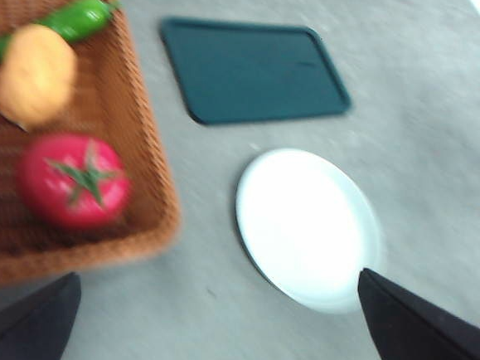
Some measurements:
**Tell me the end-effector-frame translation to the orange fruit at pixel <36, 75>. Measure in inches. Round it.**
6 inches left; 2 inches up; 9 inches forward

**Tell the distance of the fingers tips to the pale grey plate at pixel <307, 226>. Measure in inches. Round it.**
13 inches

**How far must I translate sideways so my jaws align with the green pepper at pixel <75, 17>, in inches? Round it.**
6 inches left

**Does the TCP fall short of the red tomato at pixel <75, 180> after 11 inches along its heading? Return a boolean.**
false

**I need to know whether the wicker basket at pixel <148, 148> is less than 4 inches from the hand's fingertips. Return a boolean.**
false

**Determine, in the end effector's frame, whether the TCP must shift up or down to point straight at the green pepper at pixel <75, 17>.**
up

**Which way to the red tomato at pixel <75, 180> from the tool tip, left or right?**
left

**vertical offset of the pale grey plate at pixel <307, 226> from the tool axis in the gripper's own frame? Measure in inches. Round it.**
5 inches down

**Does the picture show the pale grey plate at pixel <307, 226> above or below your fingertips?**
above

